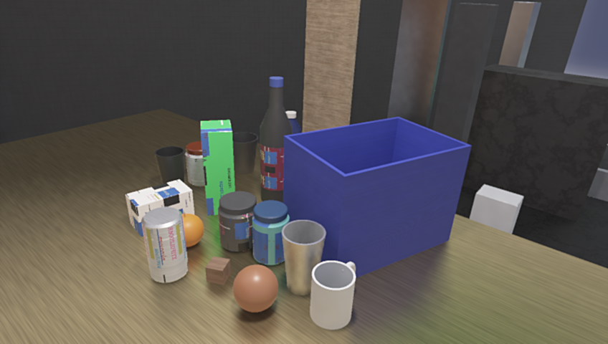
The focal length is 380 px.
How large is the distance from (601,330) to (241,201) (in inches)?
25.43

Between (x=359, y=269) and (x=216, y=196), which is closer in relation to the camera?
(x=359, y=269)

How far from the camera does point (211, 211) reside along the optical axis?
0.88m

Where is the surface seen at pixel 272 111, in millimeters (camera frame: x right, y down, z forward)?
(-70, -135, 857)

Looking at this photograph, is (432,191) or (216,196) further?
(216,196)

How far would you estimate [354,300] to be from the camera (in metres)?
0.66

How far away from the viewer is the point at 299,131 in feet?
3.63

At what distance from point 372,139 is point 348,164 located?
0.263ft

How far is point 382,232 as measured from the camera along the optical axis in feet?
2.29

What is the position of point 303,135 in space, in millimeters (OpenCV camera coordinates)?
(-1, -72, 763)

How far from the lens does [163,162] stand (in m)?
0.91

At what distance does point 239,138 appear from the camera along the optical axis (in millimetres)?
1108

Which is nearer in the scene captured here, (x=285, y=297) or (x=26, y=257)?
(x=285, y=297)

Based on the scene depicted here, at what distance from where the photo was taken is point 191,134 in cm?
136.3

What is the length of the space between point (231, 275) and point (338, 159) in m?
0.33

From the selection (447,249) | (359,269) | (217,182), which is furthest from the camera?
(217,182)

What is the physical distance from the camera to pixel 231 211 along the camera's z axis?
2.374 feet

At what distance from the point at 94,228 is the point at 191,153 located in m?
0.28

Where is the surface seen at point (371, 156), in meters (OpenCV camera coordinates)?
(0.156, -0.036, 0.885)

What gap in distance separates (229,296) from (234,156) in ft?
1.58

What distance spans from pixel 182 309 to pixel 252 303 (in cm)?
12.6

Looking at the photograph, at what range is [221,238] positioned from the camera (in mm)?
763

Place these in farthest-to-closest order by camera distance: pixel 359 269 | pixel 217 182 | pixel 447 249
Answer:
pixel 217 182, pixel 447 249, pixel 359 269
